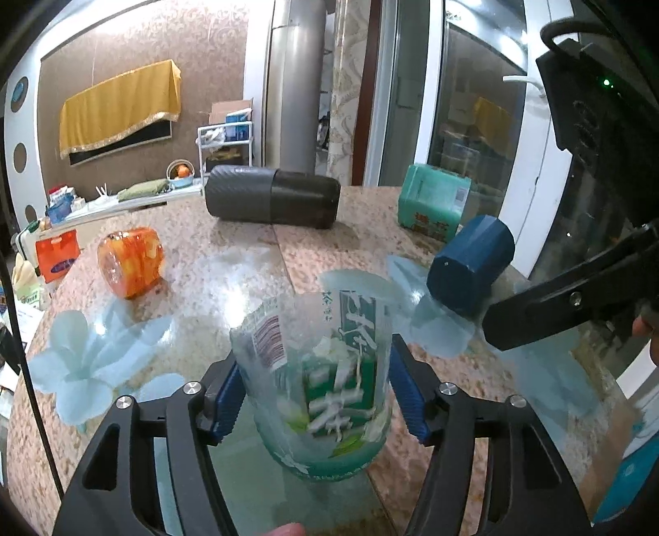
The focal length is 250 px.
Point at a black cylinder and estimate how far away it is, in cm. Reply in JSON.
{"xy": [239, 192], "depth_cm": 29.7}
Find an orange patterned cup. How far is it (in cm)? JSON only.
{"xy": [131, 257], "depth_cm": 18.0}
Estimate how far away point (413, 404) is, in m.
0.07
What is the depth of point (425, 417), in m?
0.07
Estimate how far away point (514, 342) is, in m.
0.07
